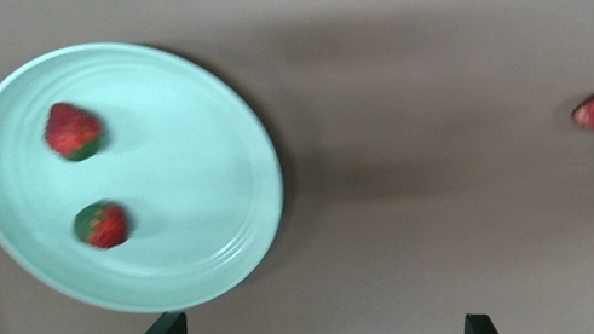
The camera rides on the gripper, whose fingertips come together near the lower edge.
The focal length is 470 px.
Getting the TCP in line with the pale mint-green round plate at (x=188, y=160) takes 108 millimeters to the left and 38 millimeters up.
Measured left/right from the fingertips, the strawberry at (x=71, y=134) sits 167 millimeters to the left.
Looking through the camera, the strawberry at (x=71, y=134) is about 290 millimeters away.
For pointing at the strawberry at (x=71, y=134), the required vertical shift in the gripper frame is up.
